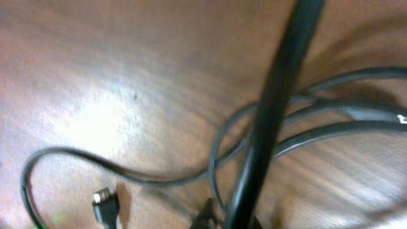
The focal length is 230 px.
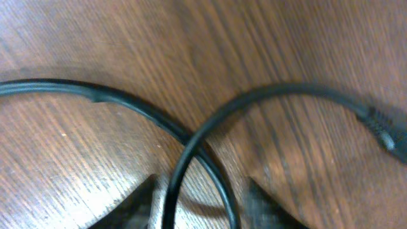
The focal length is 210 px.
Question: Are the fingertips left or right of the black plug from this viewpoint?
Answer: left

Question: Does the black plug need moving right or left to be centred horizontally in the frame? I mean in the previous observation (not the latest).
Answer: right

